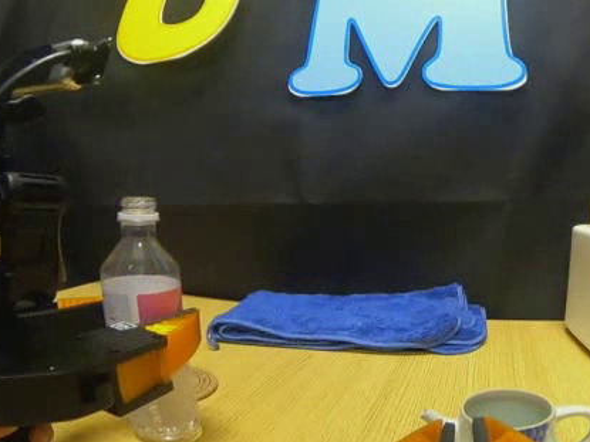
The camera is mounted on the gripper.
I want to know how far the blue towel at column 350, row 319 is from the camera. 54.8 centimeters
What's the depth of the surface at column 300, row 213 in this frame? 68.4 centimeters
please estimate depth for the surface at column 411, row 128 61.2 centimeters
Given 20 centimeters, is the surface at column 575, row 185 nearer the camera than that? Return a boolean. false
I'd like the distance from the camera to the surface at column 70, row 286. 83.0 centimeters
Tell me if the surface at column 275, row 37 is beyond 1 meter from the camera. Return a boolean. false
